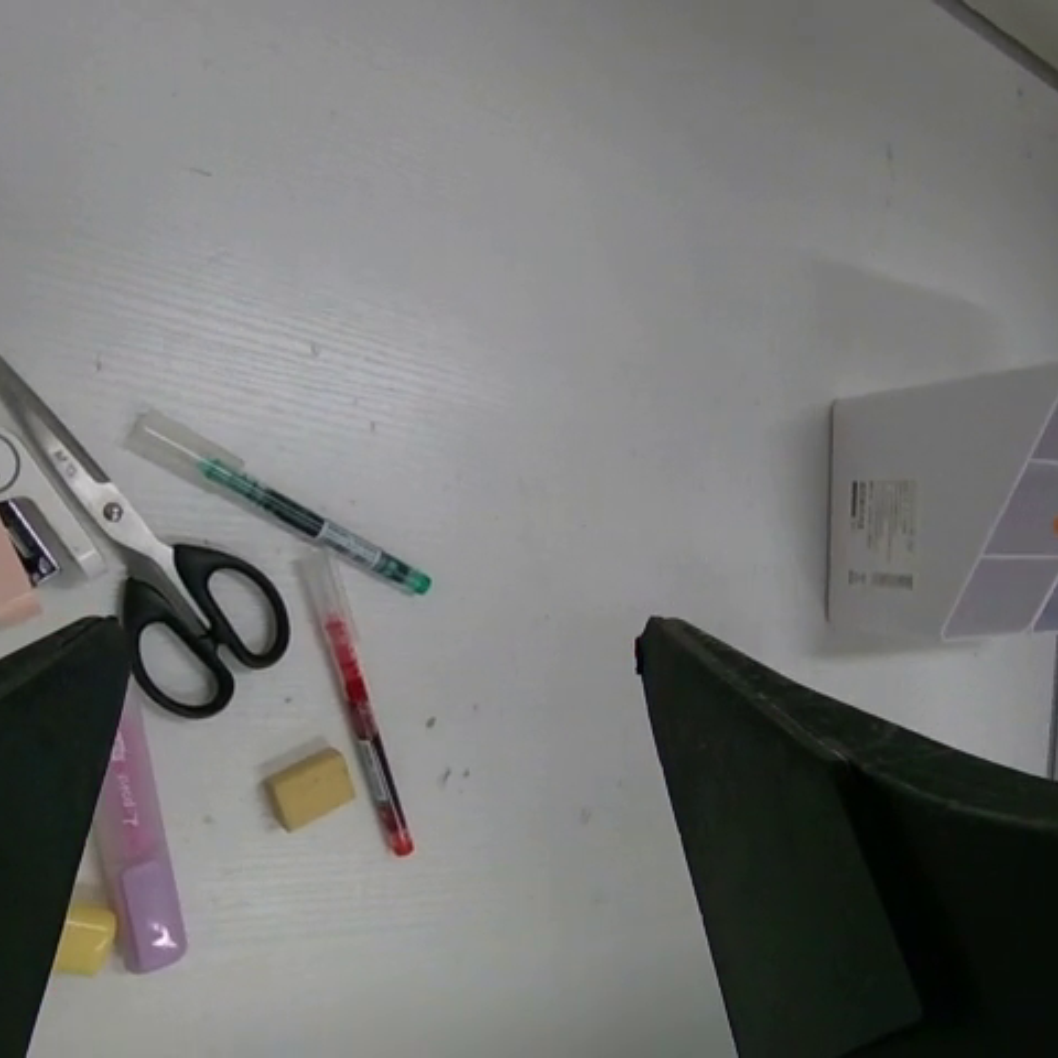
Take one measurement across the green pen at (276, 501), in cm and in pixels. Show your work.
Real size ≈ 14.2 cm
Edge pixels: (133, 425), (431, 584)
Apparent size = √((431 - 133)² + (584 - 425)²) = 338 px
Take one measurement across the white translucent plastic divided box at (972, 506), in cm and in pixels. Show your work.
Real size ≈ 14.9 cm
Edge pixels: (972, 380), (972, 638)
Apparent size = 638 - 380 = 258 px
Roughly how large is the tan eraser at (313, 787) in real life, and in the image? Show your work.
Real size ≈ 3.4 cm
Edge pixels: (272, 808), (347, 771)
Apparent size = √((347 - 272)² + (808 - 771)²) = 84 px
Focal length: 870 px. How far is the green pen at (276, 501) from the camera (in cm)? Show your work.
Distance = focal length · real size / apparent size = 870 · 14.2 / 338 = 36.6 cm
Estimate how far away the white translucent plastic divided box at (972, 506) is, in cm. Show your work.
Distance = focal length · real size / apparent size = 870 · 14.9 / 258 = 50.2 cm
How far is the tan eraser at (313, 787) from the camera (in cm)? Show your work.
Distance = focal length · real size / apparent size = 870 · 3.4 / 84 = 35.2 cm
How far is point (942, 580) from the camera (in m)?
0.47
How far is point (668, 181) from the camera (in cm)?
46.0
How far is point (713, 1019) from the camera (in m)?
0.49
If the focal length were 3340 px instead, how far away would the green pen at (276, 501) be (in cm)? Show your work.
Distance = focal length · real size / apparent size = 3340 · 14.2 / 338 = 140.3 cm
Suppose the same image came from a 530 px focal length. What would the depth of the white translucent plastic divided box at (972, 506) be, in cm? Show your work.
Distance = focal length · real size / apparent size = 530 · 14.9 / 258 = 30.6 cm
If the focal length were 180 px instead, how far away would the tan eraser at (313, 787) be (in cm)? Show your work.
Distance = focal length · real size / apparent size = 180 · 3.4 / 84 = 7.3 cm
